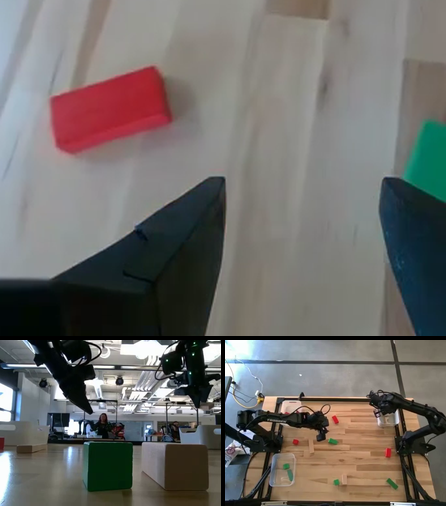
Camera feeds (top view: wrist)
Planning a pinch grasp on the red block at [110, 110]: how wide is it, in centimetres? Just the number.
=> 3.2
Work out how long the red block at [110, 110] is. I need it in centimetres. Just the number.
=> 6.3
Estimate how far from the lens the red block at [110, 110] is. I need it in centimetres. Just the number.
=> 22.3
